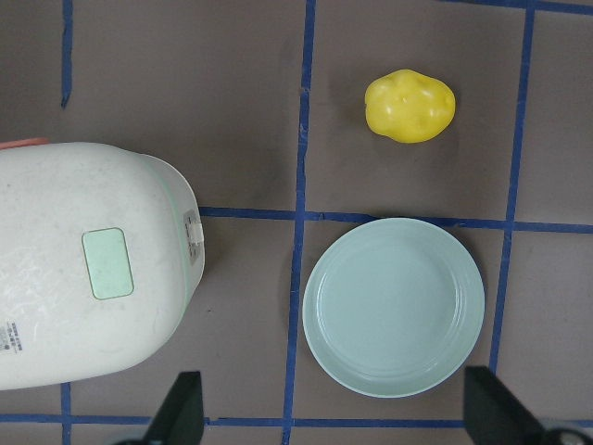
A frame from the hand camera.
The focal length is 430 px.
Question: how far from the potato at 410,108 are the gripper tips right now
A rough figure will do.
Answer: 32 centimetres

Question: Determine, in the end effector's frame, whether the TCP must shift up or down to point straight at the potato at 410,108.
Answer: up

